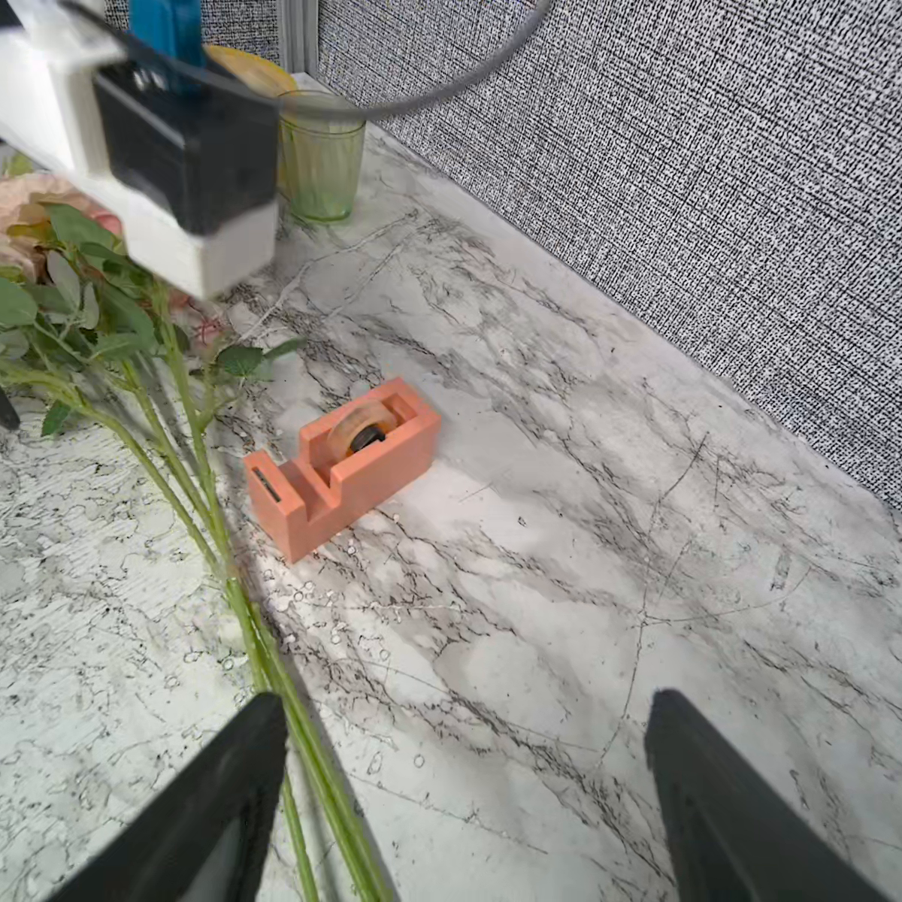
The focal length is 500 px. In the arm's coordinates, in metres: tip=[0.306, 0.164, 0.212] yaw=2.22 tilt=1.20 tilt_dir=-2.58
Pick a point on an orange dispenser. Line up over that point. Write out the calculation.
Orange dispenser: pixel (366, 446)
Going straight down, the gripper lands at: (380, 841)
Gap right in the image ≈ -0.037 m
Gap up in the image ≈ 0.178 m
Image right, in the arm's axes = (cos(yaw), sin(yaw)) = (cos(2.22), sin(2.22)) = (-0.605, 0.797)
Image up, in the arm's axes = (-sin(yaw), cos(yaw)) = (-0.797, -0.605)
Move = gap right × image right + gap up × image up = -0.037 × (-0.605, 0.797) + 0.178 × (-0.797, -0.605) = (-0.119, -0.137) m
Target = tip + move = (0.306, 0.164) + (-0.119, -0.137) = (0.187, 0.027) m
Length of the move = √((-0.119)² + (-0.137)²) = 0.181 m
Lined up before moving (within 0.02 m)? 0.181 ≥ 0.02, so no
